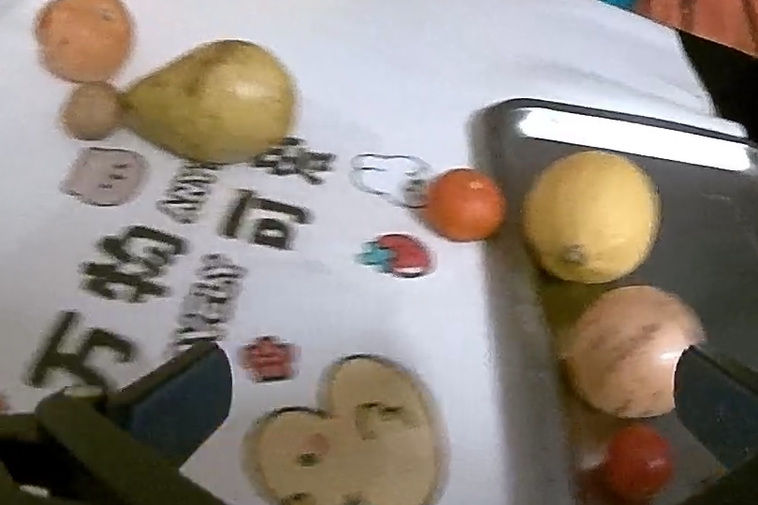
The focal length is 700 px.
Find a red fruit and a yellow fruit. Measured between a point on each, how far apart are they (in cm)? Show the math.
Red fruit: pixel (635, 464), depth: about 20.7 cm
Yellow fruit: pixel (589, 219), depth: about 27.2 cm
Offset across the image: about 7.7 cm
Depth offset = 27.2 - 20.7 = 6.5 cm
Distance = sqrt(offset across the image^2 + depth offset^2) = sqrt(7.7^2 + 6.5^2) = 10.1 cm
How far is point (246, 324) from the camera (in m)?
0.228
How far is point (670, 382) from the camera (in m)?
0.224
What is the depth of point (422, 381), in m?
0.234
